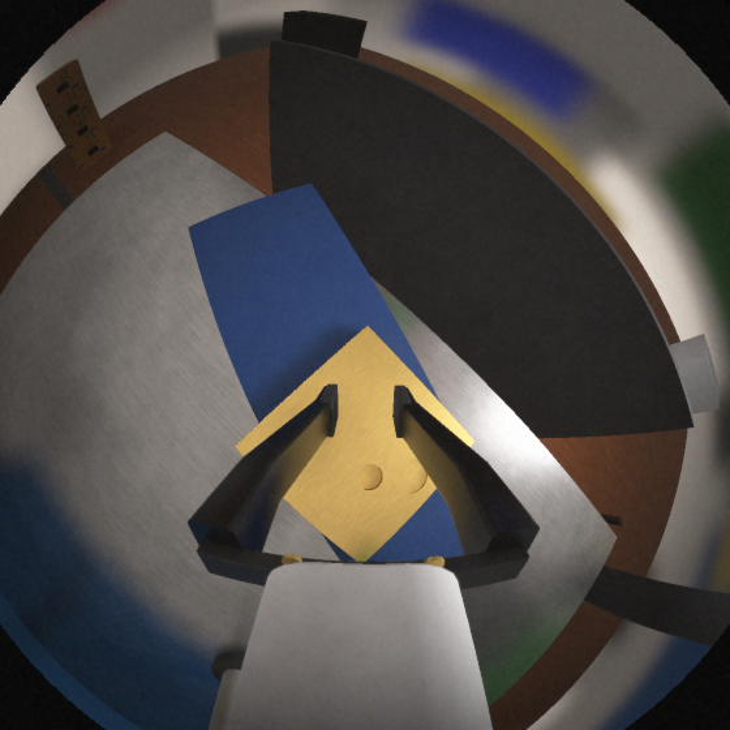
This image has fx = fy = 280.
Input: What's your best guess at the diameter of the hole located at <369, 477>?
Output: 1.2 inches
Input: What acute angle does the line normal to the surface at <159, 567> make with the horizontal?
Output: 90 degrees
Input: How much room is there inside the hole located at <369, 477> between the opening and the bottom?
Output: 0.3 inches
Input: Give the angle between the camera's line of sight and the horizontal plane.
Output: 73 degrees
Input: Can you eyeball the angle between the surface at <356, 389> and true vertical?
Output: 90 degrees
